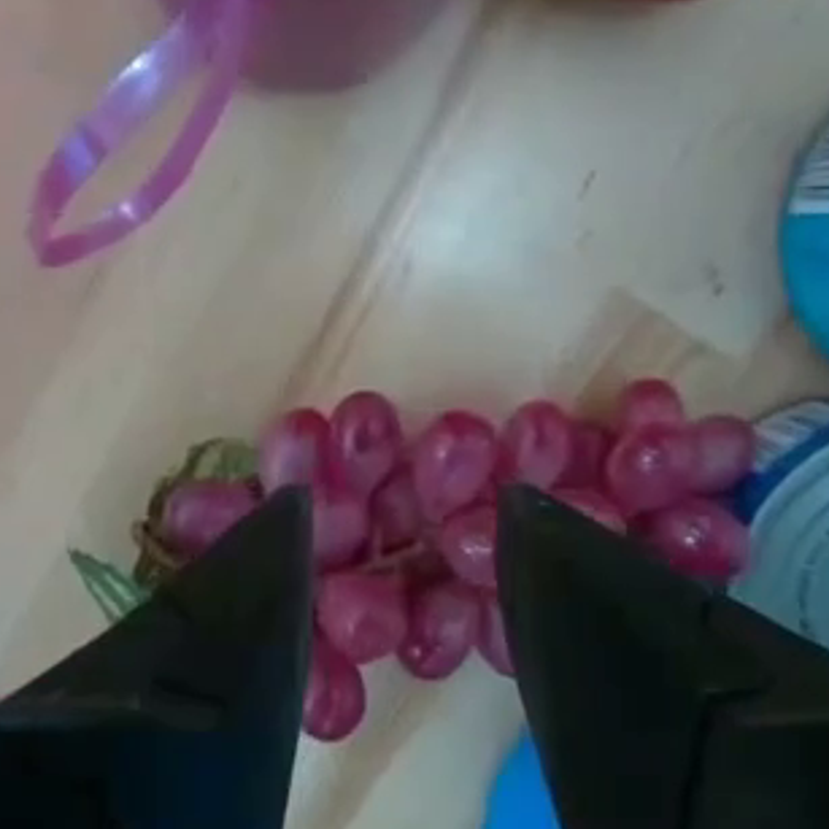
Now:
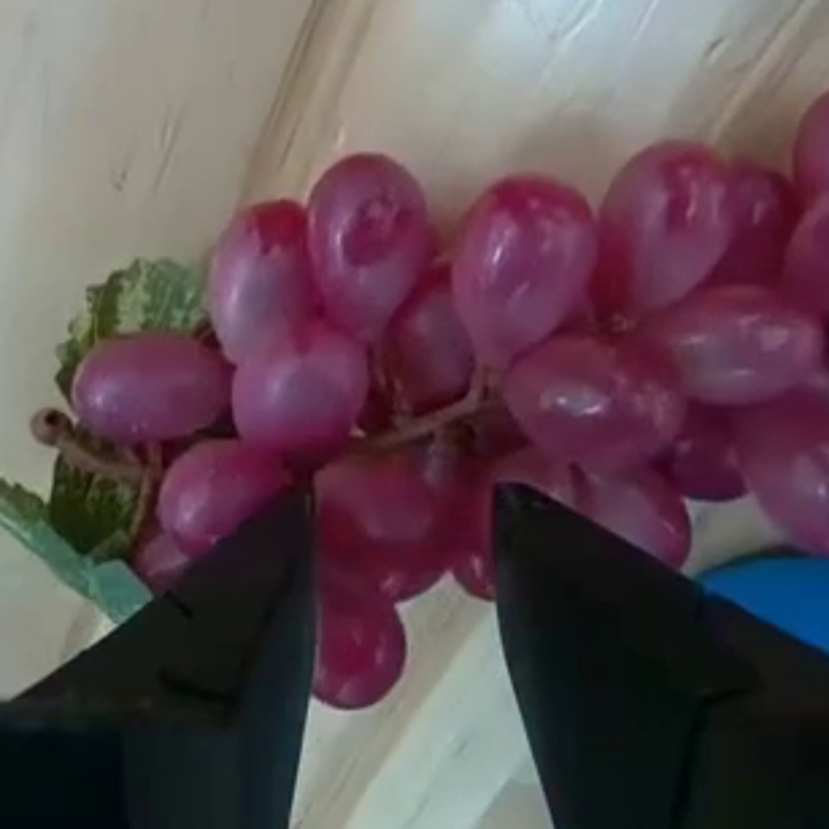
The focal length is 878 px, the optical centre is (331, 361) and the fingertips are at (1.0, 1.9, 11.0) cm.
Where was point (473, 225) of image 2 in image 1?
[430, 436]
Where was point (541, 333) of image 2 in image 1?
[462, 504]
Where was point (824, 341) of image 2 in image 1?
[626, 524]
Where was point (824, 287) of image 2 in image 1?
[625, 492]
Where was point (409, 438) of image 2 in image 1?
[379, 568]
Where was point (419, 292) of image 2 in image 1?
[394, 474]
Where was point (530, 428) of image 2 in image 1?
[454, 564]
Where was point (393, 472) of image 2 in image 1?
[369, 586]
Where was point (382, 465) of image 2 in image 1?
[363, 580]
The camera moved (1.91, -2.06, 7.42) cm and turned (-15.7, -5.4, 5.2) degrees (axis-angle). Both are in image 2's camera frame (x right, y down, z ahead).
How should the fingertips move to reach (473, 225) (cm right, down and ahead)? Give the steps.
In image 1: (430, 436)
Lens distortion: small
Corrected for the turn = (430, 436) rotated by (15.7, 5.4, -5.2) degrees = (513, 179)
Parallax in y = 179 − 225 = -46 px
Pixels from centre = 179 − 361 = -182 px
Depth = (focal length × move down − pixels from centre × move ahead) / parallax = (878 × (-2.06) − (-182) × 7.42) / (-46) = (-1808.68 − (-1350.44)) / (-46) = -458.24 / (-46) = 10.0 cm
Right of the camera = (x − centre x) × depth / focal length = (473 − 331) × 10.0 / 878 = 1.6 cm
Down from the camera = (y − centre y) × depth / focal length = (225 − 361) × 10.0 / 878 = -1.5 cm
From the fingertips = (right, down, depth) − fingertips = (1.6, -1.5, 10.0) − (1.0, 1.9, 11.0) = (0.6, -3.4, -1.0) cm
Between the fingers? no
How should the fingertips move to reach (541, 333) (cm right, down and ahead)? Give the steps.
In image 1: (462, 504)
Lens distortion: small
Corrected for the turn = (462, 504) rotated by (15.7, 5.4, -5.2) degrees = (549, 246)
Parallax in y = 246 − 333 = -87 px
Pixels from centre = 246 − 361 = -115 px
Depth = (focal length × move down − pixels from centre × move ahead) / parallax = (878 × (-2.06) − (-115) × 7.42) / (-87) = (-1808.68 − (-853.3)) / (-87) = -955.38 / (-87) = 11.0 cm
Right of the camera = (x − centre x) × depth / focal length = (541 − 331) × 11.0 / 878 = 2.6 cm
Down from the camera = (y − centre y) × depth / focal length = (333 − 361) × 11.0 / 878 = -0.4 cm
From the fingertips = (right, down, depth) − fingertips = (2.6, -0.4, 11.0) − (1.0, 1.9, 11.0) = (1.6, -2.3, 0.0) cm
Between the fingers? no
